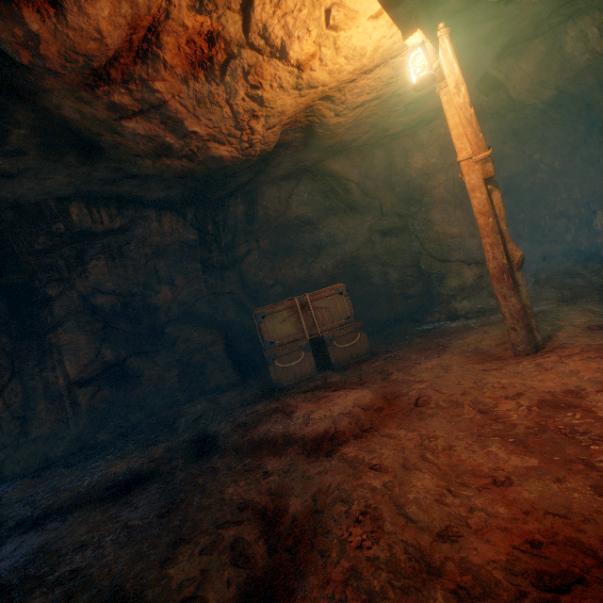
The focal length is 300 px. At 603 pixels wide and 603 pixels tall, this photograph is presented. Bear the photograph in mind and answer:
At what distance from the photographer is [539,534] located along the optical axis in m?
1.67

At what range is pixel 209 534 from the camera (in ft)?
7.95

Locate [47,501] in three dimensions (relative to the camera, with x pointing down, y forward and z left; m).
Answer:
(2.77, 4.17, 3.51)

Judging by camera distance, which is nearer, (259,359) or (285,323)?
(285,323)

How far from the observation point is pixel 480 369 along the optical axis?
159 inches

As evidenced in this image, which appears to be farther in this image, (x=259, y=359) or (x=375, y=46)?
(x=259, y=359)

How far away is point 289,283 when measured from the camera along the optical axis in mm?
10172

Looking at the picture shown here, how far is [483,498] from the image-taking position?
1.99 meters

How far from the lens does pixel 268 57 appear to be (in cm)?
375

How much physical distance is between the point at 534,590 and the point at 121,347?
856 cm

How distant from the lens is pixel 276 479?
124 inches

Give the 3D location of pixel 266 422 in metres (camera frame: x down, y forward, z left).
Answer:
(1.78, 4.44, 0.52)

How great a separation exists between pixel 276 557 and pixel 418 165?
859 centimetres

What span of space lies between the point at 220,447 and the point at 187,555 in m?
2.13

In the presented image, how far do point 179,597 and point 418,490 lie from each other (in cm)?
171

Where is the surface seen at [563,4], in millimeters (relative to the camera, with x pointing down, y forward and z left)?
(-5130, 5203, -4528)

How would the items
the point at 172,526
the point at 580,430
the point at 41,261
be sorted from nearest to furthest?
1. the point at 580,430
2. the point at 172,526
3. the point at 41,261

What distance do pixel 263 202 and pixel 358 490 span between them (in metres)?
8.35

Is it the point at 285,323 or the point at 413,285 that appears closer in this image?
the point at 285,323

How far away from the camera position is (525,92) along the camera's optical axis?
268 inches

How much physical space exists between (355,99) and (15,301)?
28.0ft

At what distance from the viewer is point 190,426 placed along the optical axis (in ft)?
18.7

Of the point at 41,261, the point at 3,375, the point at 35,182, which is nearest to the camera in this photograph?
the point at 35,182
